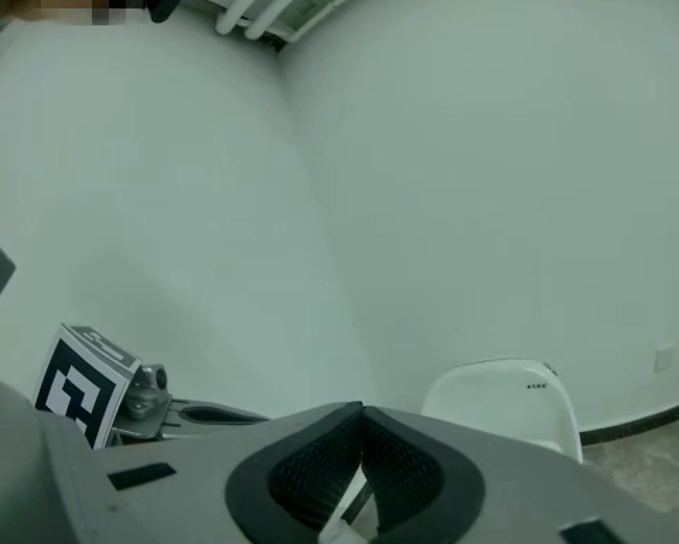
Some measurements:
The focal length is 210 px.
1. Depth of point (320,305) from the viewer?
81.1 cm from the camera.
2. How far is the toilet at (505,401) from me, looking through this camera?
I'd estimate 33.6 cm.
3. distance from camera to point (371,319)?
I'd say 88.1 cm.
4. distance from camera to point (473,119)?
Around 55.8 cm.
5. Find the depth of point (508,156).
Approximately 50.9 cm.
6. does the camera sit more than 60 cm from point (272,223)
Yes
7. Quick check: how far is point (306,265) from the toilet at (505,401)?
Just about 76.2 cm.
